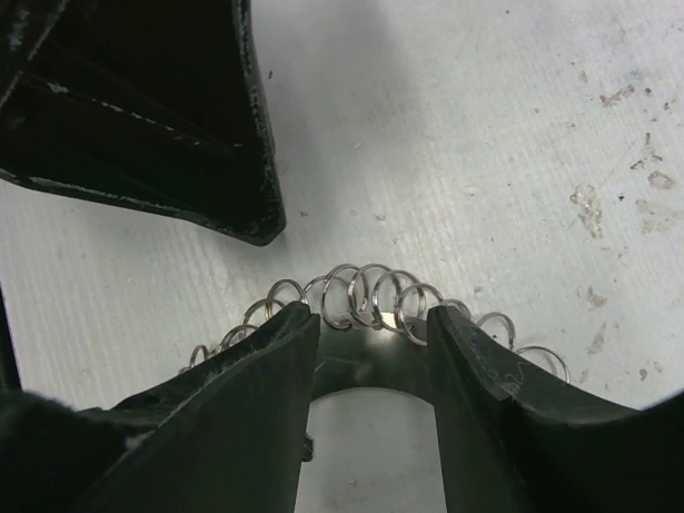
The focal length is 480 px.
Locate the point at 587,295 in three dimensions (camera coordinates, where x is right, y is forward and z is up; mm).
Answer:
(94, 177, -15)

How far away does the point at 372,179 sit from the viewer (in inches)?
7.47

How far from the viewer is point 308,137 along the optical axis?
0.194 m

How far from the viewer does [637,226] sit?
180mm

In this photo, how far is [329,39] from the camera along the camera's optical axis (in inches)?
7.85

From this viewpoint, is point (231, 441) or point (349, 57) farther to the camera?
point (349, 57)

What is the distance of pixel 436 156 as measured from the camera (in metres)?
0.189

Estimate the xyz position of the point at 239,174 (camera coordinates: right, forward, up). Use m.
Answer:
(-0.027, 0.133, 0.022)

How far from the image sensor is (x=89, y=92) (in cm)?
10.4

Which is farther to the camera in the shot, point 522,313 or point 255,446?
point 522,313

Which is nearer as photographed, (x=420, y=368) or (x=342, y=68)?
(x=420, y=368)

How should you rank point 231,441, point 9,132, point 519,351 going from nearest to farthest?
point 231,441
point 9,132
point 519,351

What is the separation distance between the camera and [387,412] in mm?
177

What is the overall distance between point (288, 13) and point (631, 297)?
0.179m

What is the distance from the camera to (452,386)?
9.3 centimetres

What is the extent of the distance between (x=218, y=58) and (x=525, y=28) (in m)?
0.144

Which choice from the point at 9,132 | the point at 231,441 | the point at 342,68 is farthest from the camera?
the point at 342,68

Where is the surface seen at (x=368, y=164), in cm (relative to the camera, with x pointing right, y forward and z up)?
(1.1, 19.1, 3.6)

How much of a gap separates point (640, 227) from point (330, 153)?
0.125 m

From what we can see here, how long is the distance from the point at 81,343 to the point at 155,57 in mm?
126

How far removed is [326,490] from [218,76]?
0.142 metres

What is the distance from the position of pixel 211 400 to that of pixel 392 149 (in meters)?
0.137

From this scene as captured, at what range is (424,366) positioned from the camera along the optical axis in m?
0.177
